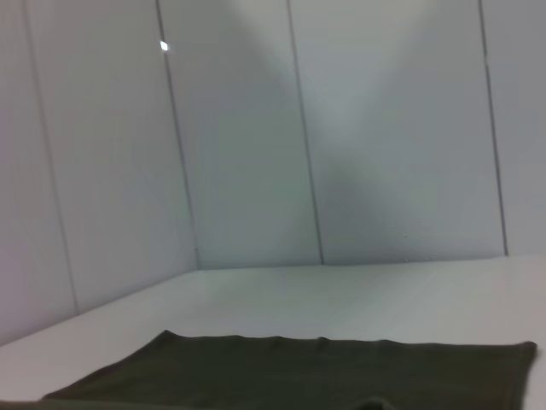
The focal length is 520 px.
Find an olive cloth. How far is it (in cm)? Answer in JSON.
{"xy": [230, 371], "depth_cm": 63.3}
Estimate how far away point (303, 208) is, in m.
1.22
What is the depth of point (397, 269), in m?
1.06
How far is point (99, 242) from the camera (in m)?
1.14
